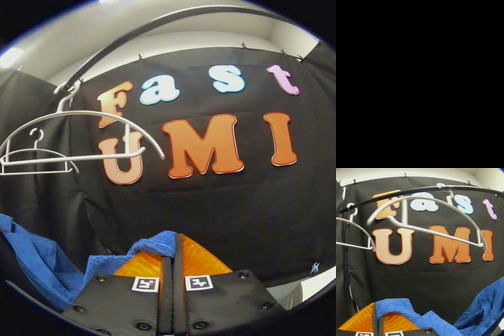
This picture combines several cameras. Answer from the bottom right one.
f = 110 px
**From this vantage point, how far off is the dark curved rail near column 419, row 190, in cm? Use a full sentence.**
The z-distance from the camera to the dark curved rail near column 419, row 190 is 27.7 centimeters.

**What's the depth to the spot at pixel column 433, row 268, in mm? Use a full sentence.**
The distance from the camera to the spot at pixel column 433, row 268 is 801 millimeters.

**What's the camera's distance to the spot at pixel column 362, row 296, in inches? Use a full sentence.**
The camera is separated from the spot at pixel column 362, row 296 by 31.1 inches.

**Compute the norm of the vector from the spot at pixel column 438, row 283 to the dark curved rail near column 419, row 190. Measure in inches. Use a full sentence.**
Between the spot at pixel column 438, row 283 and the dark curved rail near column 419, row 190, the distance is 28.6 inches.

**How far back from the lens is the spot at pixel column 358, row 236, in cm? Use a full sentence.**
In camera coordinates, the spot at pixel column 358, row 236 has a depth of 78.8 centimeters.

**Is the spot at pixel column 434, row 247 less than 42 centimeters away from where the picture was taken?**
Nope

